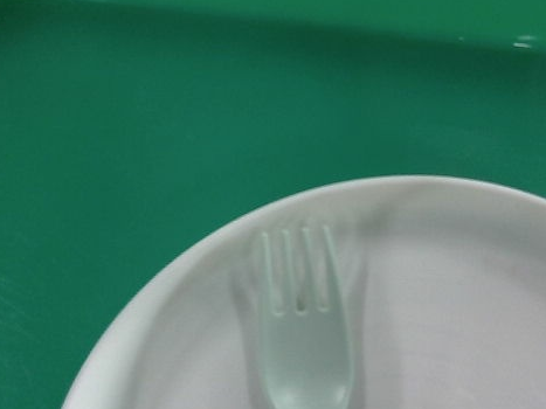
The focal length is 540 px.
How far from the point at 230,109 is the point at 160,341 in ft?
0.22

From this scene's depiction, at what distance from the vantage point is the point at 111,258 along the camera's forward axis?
6.22 inches

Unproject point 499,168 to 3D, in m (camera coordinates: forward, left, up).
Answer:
(0.153, -0.065, 0.010)

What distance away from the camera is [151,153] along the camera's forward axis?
0.16 metres

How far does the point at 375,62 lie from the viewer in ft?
0.50

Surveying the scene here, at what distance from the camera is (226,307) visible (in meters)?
0.15

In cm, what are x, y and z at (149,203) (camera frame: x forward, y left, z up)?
(15.7, 3.5, 0.0)

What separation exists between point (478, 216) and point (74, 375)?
0.12 meters

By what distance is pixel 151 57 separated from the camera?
0.511ft

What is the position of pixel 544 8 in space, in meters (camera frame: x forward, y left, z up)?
(0.134, -0.069, 0.050)

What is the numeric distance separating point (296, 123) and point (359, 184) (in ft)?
0.11

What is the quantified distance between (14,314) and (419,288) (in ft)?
0.38

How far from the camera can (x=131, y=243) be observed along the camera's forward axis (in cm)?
15.8

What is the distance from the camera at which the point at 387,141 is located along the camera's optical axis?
6.06 inches

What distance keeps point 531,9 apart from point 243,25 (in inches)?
3.04

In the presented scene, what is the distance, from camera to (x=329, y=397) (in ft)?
0.49

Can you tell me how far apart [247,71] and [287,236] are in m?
0.05

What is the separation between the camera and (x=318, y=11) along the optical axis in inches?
5.80
